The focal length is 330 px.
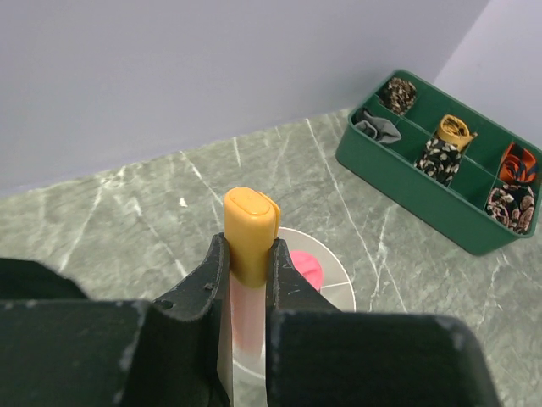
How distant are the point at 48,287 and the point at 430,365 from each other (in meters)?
0.403

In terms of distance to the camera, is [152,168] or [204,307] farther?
[152,168]

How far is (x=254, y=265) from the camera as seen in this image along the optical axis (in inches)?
4.18

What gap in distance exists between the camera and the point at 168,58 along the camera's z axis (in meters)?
0.387

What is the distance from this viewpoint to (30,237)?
1.275ft

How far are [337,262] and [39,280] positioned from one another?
12.39 inches

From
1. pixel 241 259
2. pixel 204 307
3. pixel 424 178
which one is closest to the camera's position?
pixel 204 307

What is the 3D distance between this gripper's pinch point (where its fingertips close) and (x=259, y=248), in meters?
0.027

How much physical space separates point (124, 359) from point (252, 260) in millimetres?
82

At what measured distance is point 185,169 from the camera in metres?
0.493

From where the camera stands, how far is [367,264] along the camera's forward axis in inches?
18.35

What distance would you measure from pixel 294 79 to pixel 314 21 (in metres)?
0.091

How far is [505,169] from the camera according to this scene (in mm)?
551

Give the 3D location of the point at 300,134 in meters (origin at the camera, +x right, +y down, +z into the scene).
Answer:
(0.053, -0.126, 0.586)

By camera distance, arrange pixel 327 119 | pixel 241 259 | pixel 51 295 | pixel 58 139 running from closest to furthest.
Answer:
pixel 241 259 → pixel 51 295 → pixel 58 139 → pixel 327 119

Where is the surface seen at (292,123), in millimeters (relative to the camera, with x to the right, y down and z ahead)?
(41, -148, 599)

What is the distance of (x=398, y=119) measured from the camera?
1.844 ft

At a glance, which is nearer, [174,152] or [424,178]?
[424,178]

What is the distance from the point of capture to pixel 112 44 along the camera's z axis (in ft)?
1.122

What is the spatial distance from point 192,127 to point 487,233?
45.3 centimetres

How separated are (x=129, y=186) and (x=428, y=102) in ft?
1.810

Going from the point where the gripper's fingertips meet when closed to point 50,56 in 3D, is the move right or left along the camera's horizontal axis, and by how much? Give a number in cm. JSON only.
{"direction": "left", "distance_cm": 21.0}

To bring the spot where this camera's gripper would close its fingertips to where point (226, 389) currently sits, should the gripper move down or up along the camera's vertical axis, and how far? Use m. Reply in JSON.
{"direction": "down", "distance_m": 0.023}

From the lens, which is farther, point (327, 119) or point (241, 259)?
point (327, 119)

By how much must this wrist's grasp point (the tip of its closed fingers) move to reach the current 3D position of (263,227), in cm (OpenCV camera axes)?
(0.4, -1.0, -2.9)

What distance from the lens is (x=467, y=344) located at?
0.034 meters

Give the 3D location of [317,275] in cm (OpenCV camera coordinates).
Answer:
(3.8, 5.6, 26.6)
